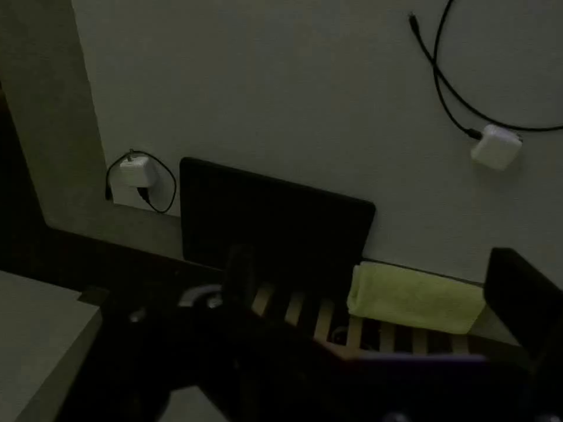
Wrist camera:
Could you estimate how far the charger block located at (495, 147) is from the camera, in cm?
51.2 centimeters
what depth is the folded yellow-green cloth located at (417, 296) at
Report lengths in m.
0.681 meters
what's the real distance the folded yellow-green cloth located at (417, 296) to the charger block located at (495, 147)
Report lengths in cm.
27.5 centimeters
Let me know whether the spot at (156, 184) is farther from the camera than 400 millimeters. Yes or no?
yes
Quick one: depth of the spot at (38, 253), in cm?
154.7 centimeters
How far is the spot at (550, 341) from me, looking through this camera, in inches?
3.6 inches
